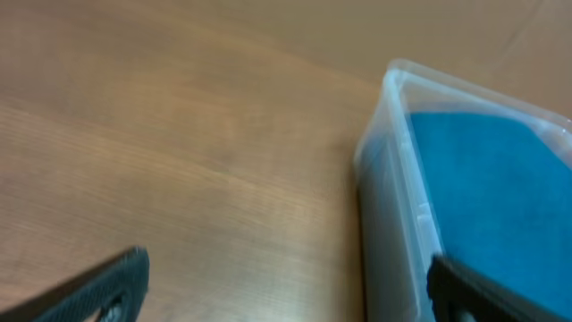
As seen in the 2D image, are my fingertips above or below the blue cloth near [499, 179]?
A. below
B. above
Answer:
A. below
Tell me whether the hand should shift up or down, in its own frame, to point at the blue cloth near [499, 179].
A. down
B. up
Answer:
A. down
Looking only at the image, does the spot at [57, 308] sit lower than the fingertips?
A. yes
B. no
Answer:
A. yes
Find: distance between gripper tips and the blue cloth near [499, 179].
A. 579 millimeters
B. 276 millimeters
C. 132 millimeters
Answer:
B. 276 millimeters
